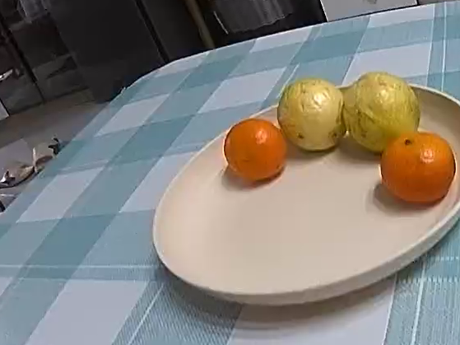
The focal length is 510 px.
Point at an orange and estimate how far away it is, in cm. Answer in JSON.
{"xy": [418, 168], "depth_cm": 24.5}
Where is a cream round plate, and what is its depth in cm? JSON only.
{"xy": [322, 230], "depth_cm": 27.6}
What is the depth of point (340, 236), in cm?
26.7
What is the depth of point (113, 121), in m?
0.571
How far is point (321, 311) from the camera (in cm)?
23.5
